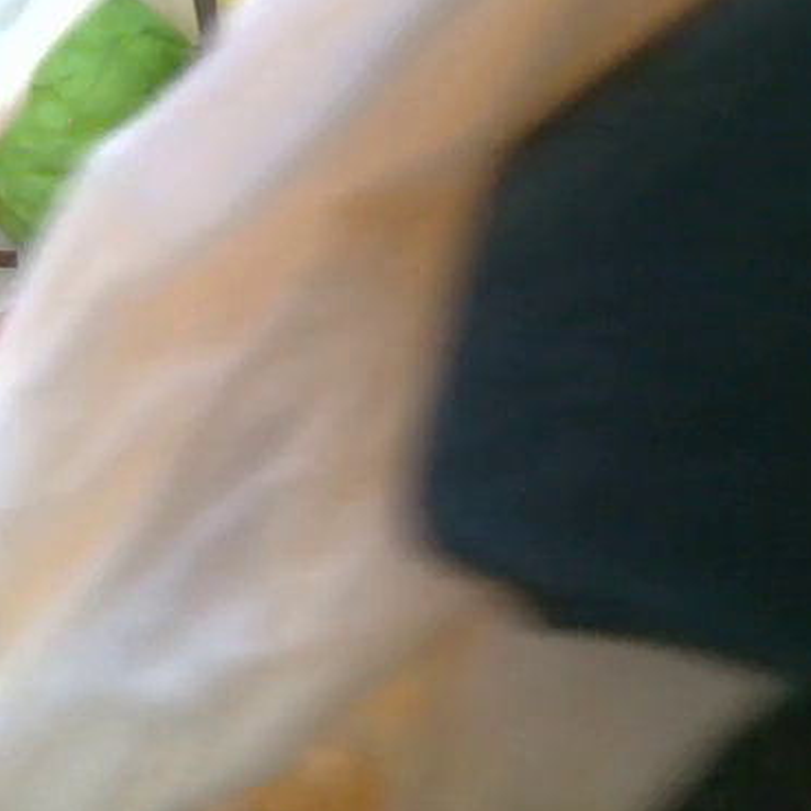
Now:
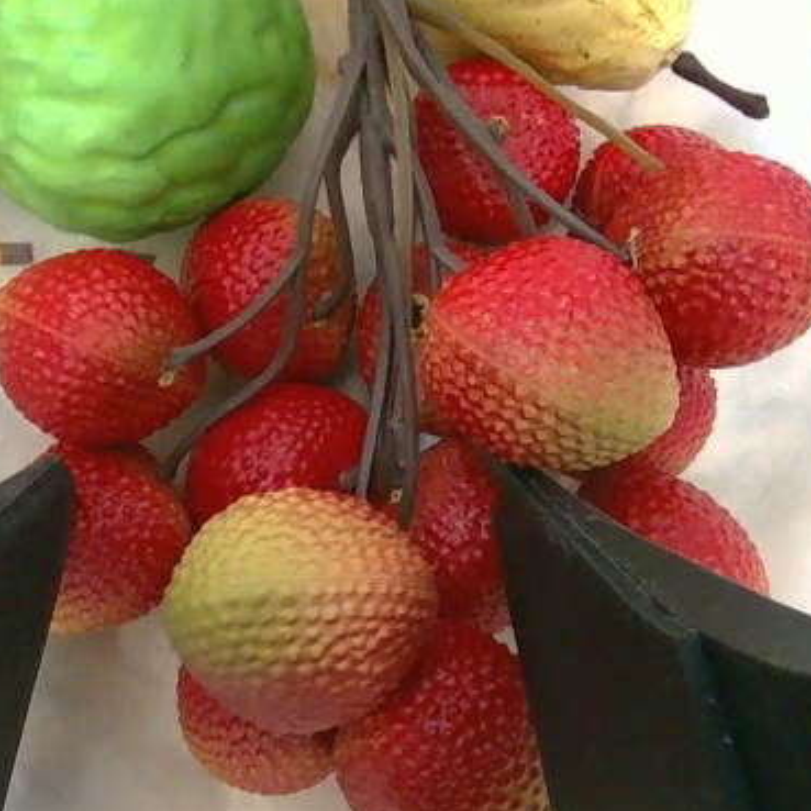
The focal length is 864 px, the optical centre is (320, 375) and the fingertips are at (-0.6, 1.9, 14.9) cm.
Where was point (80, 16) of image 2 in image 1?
[62, 121]
